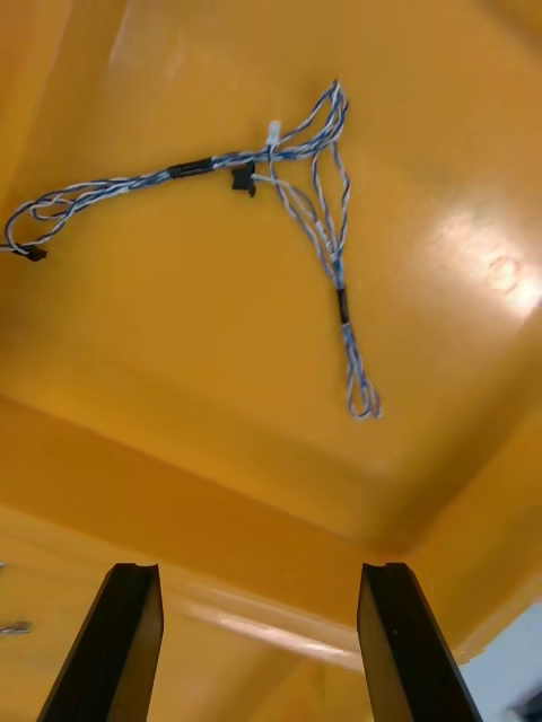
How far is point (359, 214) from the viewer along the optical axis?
21.3 centimetres

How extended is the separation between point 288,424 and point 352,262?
9.7 centimetres

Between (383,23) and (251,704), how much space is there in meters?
0.463

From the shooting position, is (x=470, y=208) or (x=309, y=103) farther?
(x=470, y=208)

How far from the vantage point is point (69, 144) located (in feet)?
0.626

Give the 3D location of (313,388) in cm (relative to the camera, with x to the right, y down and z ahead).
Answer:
(2.9, 1.6, 24.9)

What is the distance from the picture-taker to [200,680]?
34.5cm

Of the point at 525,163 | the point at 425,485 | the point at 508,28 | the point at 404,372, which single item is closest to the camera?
the point at 508,28

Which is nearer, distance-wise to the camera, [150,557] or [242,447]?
[150,557]

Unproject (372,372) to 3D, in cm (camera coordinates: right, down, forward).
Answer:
(6.1, 0.7, 24.7)

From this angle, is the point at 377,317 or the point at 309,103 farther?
the point at 377,317

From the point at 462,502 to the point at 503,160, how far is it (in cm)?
19.9

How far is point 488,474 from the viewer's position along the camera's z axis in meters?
0.273

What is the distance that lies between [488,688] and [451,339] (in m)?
0.340

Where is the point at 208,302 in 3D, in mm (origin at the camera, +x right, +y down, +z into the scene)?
(-27, -29, 225)

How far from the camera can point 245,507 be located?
0.873ft

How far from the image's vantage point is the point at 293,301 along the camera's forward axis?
0.747 feet

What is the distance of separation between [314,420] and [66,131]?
187mm

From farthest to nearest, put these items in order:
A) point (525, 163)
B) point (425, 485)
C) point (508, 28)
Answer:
point (425, 485)
point (525, 163)
point (508, 28)

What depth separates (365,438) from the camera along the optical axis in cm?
26.5

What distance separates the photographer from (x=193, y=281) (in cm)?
22.0

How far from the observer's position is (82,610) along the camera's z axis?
12.01 inches

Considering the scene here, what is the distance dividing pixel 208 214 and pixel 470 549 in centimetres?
23.9
